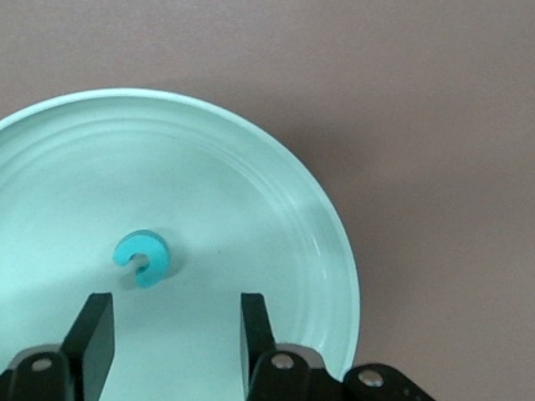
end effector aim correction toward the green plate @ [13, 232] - left 0.076 m; up 0.013 m
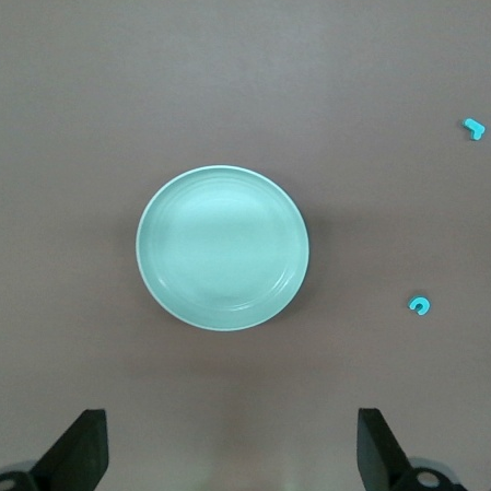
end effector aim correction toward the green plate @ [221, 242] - left 0.036 m; up 0.050 m
